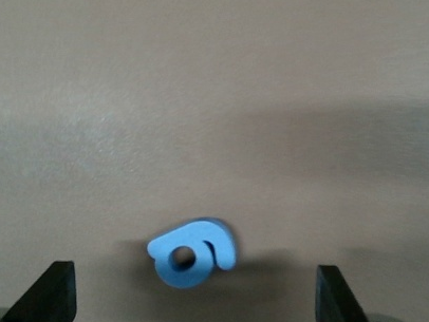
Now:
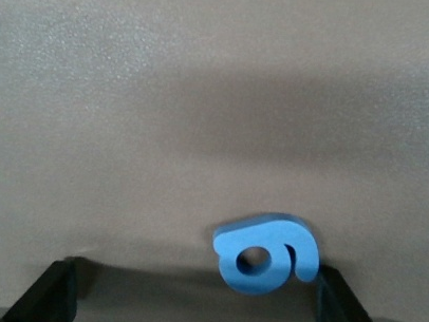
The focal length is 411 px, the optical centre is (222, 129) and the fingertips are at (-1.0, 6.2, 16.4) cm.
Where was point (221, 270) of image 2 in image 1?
[157, 269]
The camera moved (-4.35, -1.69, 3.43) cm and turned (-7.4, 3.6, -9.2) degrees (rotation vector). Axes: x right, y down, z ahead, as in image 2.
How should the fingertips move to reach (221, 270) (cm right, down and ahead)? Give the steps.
Same point in image 1: (157, 269)
Lens distortion: small
Corrected for the turn = (157, 269) rotated by (7.4, -3.6, 9.2) degrees = (116, 200)
Parallax in x = 116 - 221 = -105 px
Pixels from centre = 116 - 222 = -106 px
Depth = (focal length * move right - pixels from centre * move ahead) / parallax = (411 * (-4.35) - (-106) * 3.43) / (-105) = (-1787.85 - (-363.58)) / (-105) = -1424.27 / (-105) = 13.6 cm
Right of the camera = (x - centre x) * depth / focal length = (221 - 222) * 13.6 / 411 = 0.0 cm
Down from the camera = (y - centre y) * depth / focal length = (270 - 129) * 13.6 / 411 = 4.7 cm
Offset = (right, down, depth) - fingertips = (0.0, 4.7, 13.6) - (-1.0, 6.2, 16.4) = (1.0, -1.5, -2.8) cm
Between the fingers? maybe
